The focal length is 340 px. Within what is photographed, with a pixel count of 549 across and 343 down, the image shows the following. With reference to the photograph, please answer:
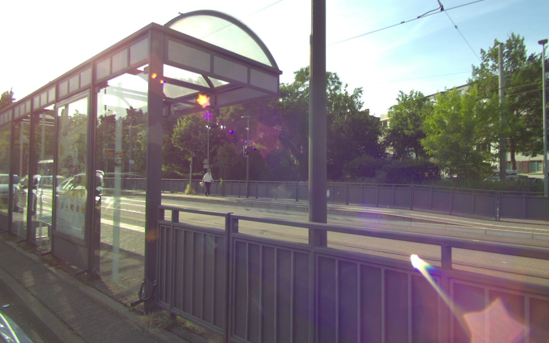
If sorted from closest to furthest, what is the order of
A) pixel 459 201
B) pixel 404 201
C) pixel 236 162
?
pixel 459 201 < pixel 404 201 < pixel 236 162

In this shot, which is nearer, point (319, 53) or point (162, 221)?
point (319, 53)

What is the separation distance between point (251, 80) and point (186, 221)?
8354 millimetres

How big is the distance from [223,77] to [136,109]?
4230 mm

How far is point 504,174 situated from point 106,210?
25.8 metres

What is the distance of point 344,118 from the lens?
34.3 meters

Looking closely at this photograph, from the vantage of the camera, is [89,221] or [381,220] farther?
[381,220]

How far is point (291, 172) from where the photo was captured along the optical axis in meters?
37.7

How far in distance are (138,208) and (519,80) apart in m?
38.0

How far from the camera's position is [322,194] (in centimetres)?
1590

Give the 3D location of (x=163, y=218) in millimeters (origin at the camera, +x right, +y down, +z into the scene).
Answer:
(-3997, 1646, 12169)

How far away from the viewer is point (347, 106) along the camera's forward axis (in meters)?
39.4

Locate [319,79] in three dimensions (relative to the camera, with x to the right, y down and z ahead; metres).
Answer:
(0.26, -0.52, 1.92)

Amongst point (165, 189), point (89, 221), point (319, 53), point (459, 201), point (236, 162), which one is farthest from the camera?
point (236, 162)

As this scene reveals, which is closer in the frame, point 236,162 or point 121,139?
point 121,139

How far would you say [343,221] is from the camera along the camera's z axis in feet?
37.9

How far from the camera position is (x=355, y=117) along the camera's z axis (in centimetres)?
3300

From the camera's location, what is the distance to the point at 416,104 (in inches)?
1227

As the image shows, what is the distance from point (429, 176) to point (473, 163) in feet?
9.90

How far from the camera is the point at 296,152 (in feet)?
111

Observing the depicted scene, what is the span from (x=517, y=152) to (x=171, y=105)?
41444 millimetres

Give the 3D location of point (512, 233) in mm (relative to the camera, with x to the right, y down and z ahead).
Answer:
(6085, 1537, 8571)

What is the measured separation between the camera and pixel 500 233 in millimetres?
8735
